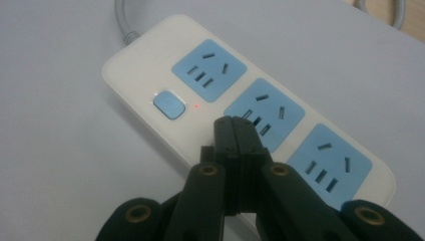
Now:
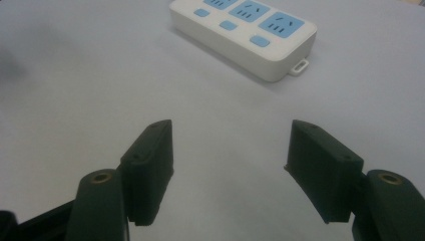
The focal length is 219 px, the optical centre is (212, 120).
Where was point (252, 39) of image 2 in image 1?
hidden
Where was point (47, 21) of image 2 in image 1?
out of view
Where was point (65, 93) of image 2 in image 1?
out of view
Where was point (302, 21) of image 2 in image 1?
[368, 160]
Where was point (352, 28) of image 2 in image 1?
[419, 128]
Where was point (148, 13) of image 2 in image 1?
[69, 52]
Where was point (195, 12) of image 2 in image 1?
[157, 101]
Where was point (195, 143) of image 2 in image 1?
out of view
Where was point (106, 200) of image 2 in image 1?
on the gripper
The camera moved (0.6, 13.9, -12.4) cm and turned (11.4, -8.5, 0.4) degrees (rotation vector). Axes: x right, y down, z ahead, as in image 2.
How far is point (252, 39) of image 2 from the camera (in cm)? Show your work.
In image 1: hidden, so can't triangulate
Estimated depth ≈ 21.0 cm
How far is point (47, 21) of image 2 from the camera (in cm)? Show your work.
In image 1: out of view, so can't triangulate
Estimated depth ≈ 33.4 cm
